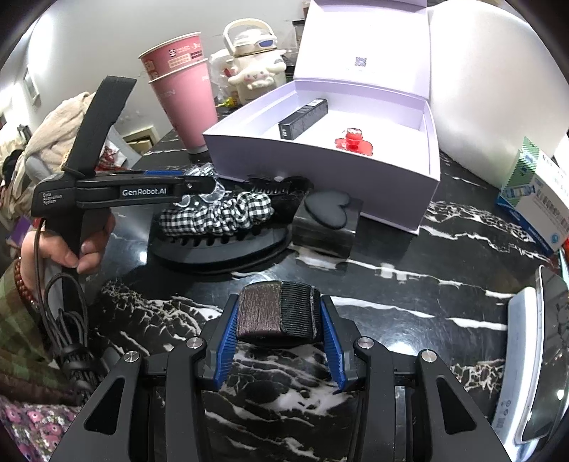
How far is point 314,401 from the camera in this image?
10.5 cm

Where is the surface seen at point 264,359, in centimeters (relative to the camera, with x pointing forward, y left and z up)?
(12.5, 1.0, -7.4)

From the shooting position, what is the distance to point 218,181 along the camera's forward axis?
0.239m

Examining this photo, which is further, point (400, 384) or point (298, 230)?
point (298, 230)

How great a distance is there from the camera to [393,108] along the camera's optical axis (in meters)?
0.256

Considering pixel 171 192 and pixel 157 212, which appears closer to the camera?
pixel 171 192

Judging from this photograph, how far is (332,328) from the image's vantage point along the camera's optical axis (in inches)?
3.28

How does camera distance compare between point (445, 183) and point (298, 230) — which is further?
point (445, 183)

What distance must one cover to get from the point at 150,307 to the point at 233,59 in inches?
15.98

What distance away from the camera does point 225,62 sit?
0.317 m

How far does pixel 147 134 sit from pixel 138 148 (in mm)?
96

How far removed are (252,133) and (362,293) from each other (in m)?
0.238

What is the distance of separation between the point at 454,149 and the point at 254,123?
274mm

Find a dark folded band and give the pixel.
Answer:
[277,314]

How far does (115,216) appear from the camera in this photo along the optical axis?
0.242 metres

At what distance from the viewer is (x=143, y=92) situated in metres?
0.613

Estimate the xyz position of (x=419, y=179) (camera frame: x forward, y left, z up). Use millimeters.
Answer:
(125, -96, 44)

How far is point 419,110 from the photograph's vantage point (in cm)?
23.4
